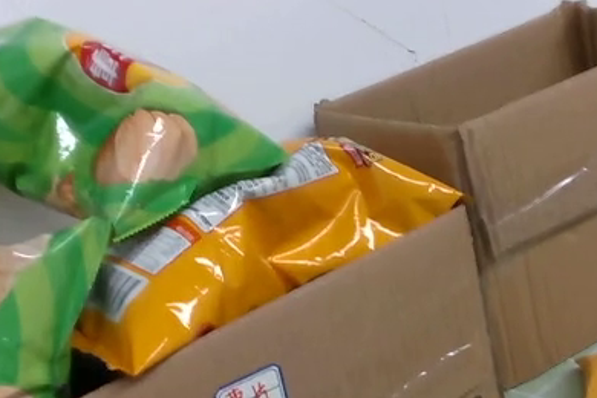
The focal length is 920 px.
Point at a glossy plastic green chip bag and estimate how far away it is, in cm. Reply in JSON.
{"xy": [75, 124], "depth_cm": 46.2}
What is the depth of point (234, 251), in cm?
45.5
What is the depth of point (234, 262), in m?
0.45
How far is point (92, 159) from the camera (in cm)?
45.4
